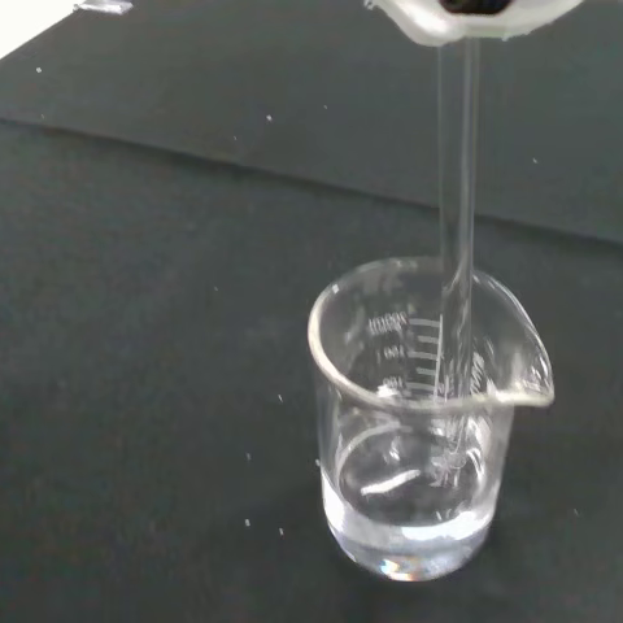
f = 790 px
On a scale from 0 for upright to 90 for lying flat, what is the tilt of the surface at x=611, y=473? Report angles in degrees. 90
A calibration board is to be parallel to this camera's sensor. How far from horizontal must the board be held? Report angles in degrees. 47
